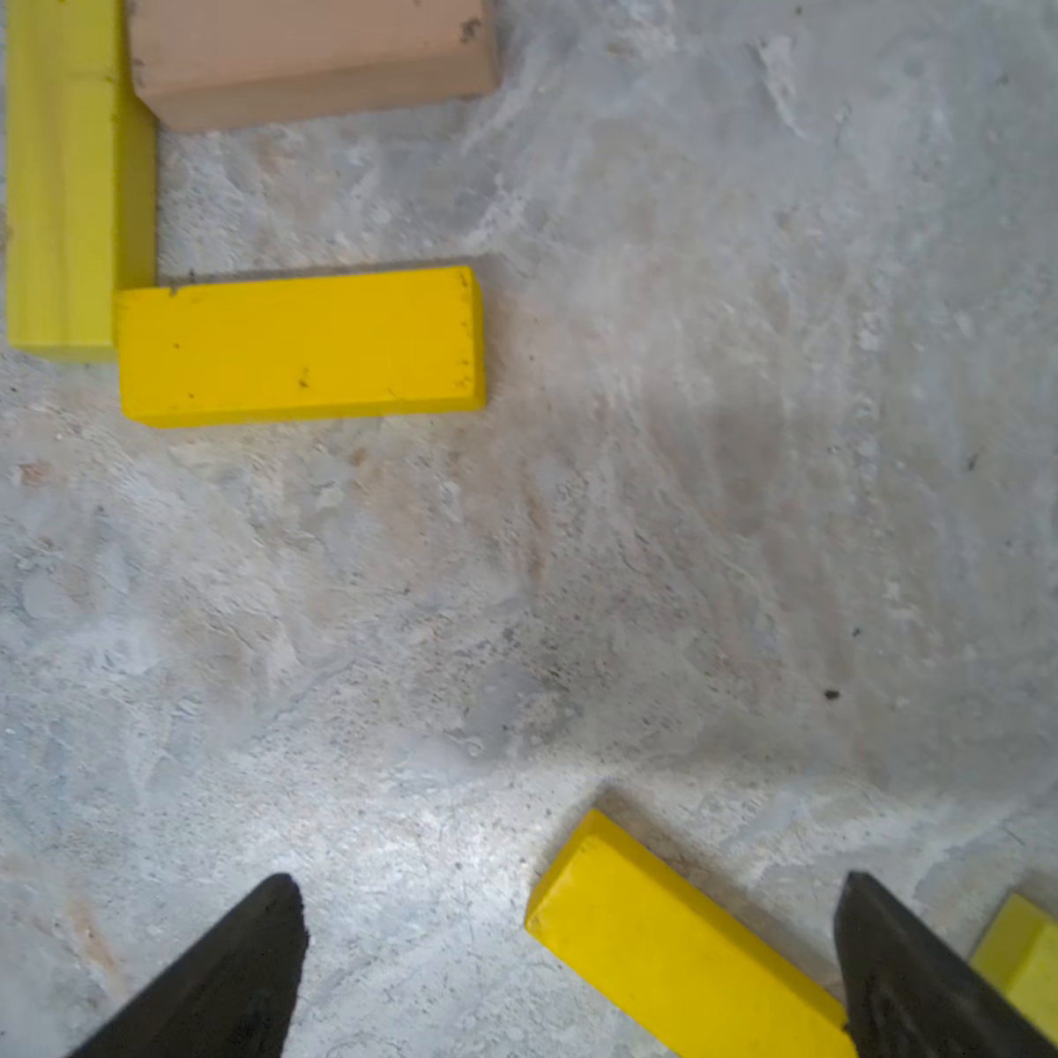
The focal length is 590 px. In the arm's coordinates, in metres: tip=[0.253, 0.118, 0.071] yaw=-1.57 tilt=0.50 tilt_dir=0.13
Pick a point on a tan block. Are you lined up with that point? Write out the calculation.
Tan block: pixel (235, 63)
Where the gripper would land: (580, 773)
Offset right in the picture ≈ -0.085 m
Offset up in the picture ≈ 0.167 m
Picture right, in the arm's axes = (cos(yaw), sin(yaw)) = (cos(-1.57), sin(-1.57)) = (0.001, -1.000)
Picture up, in the arm's axes = (-sin(yaw), cos(yaw)) = (1.000, 0.001)
Move = offset right × picture right + offset up × picture up = -0.085 × (0.001, -1.000) + 0.167 × (1.000, 0.001) = (0.167, 0.085) m
Goal = tip + move = (0.253, 0.118) + (0.167, 0.085) = (0.420, 0.203) m
Distance to move = √(0.167² + 0.085²) = 0.187 m
Lined up (within 0.02 m)? 0.187 ≥ 0.02, so no
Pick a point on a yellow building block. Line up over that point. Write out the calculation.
Yellow building block: pixel (83, 130)
Where the gripper would land: (580, 773)
Offset right in the picture ≈ -0.125 m
Offset up in the picture ≈ 0.154 m
Picture right, in the arm's axes = (cos(yaw), sin(yaw)) = (cos(-1.57), sin(-1.57)) = (0.001, -1.000)
Picture up, in the arm's axes = (-sin(yaw), cos(yaw)) = (1.000, 0.001)
Move = offset right × picture right + offset up × picture up = -0.125 × (0.001, -1.000) + 0.154 × (1.000, 0.001) = (0.154, 0.125) m
Goal = tip + move = (0.253, 0.118) + (0.154, 0.125) = (0.407, 0.243) m
Distance to move = √(0.154² + 0.125²) = 0.198 m
Lined up already (within 0.02 m)? 0.198 ≥ 0.02, so no
